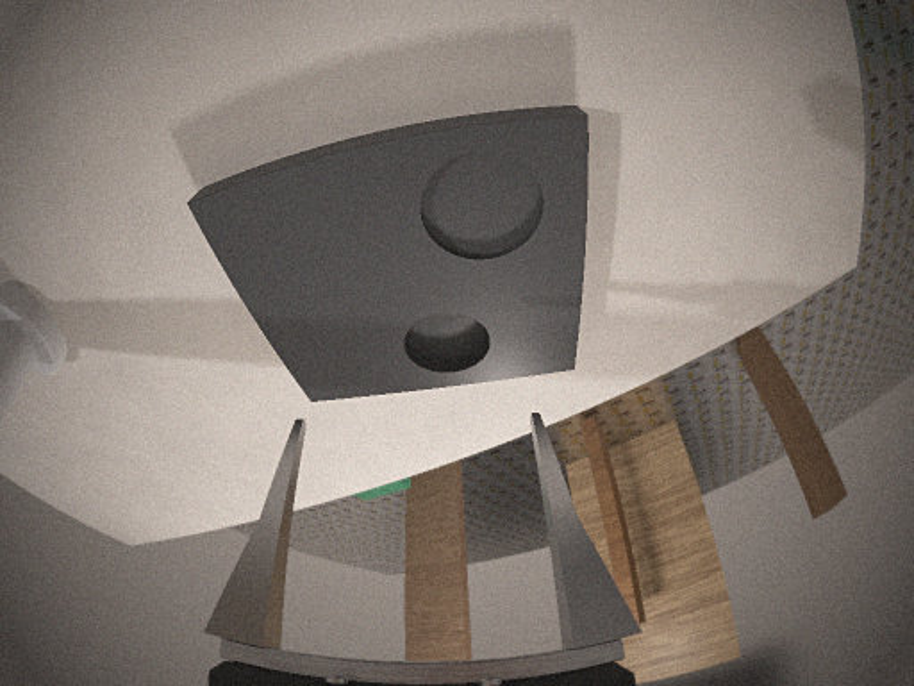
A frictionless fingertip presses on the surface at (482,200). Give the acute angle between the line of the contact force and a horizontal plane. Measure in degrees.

about 90 degrees

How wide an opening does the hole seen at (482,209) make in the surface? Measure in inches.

about 2 inches

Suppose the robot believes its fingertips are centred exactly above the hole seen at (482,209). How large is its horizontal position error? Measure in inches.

about 2 inches

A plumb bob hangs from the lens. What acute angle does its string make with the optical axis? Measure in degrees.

about 47 degrees

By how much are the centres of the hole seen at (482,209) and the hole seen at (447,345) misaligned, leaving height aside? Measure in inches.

about 3 inches

